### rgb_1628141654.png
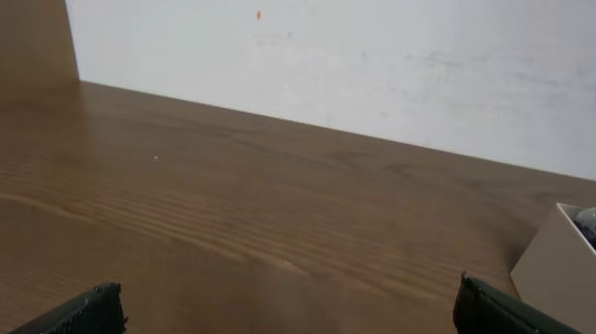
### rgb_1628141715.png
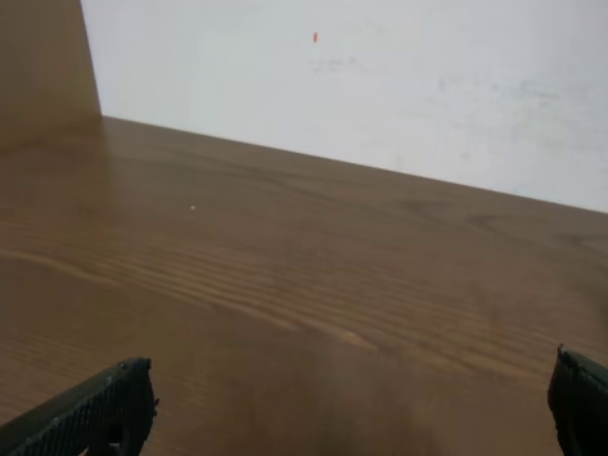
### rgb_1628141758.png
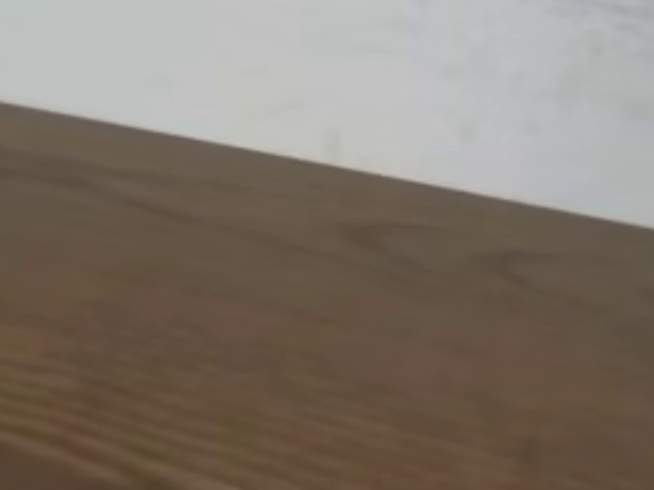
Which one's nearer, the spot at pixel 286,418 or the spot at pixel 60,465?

spot at pixel 60,465

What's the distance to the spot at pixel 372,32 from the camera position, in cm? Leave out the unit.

58.4

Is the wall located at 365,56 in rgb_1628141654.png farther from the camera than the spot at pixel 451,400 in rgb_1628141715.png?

Yes

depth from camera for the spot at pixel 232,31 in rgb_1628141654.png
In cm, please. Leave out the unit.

58.0

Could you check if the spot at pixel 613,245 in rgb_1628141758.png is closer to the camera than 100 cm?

Yes

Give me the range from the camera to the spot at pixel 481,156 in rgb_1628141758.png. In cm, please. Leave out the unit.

61.7

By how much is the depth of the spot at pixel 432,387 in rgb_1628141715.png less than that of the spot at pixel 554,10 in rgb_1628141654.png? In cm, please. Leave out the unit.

19.7

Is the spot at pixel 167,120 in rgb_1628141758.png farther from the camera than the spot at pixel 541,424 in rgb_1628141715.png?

Yes

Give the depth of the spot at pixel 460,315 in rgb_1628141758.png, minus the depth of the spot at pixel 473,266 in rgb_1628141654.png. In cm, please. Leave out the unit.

11.4

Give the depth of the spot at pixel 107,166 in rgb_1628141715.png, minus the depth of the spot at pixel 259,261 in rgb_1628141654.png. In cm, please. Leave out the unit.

23.3

